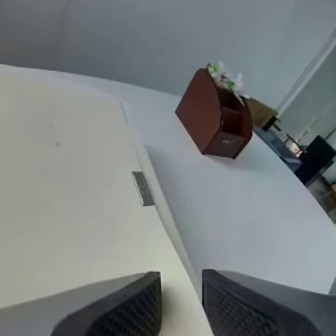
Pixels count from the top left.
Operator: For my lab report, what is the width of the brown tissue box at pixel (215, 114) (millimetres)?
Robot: 171
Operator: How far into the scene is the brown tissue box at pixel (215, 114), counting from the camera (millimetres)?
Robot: 337
